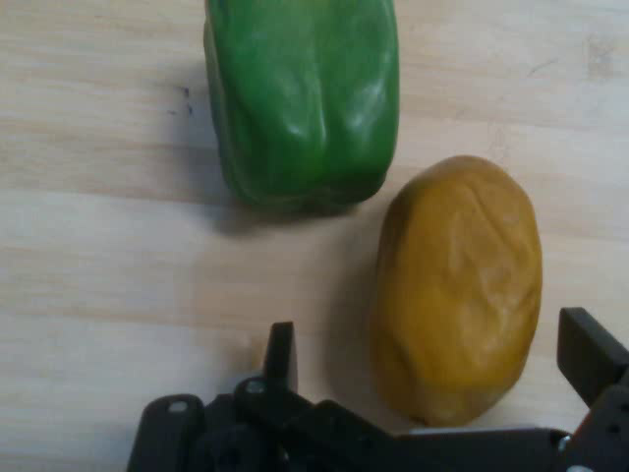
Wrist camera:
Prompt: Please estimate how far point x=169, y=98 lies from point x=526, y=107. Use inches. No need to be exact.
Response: The distance is about 6 inches.

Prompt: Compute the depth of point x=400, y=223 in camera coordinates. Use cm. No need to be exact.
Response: Around 19 centimeters.

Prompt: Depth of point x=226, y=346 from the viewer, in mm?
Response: About 217 millimeters from the camera.

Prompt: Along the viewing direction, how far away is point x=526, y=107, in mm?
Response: Roughly 257 millimeters.

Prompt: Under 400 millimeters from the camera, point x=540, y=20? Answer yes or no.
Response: Yes.

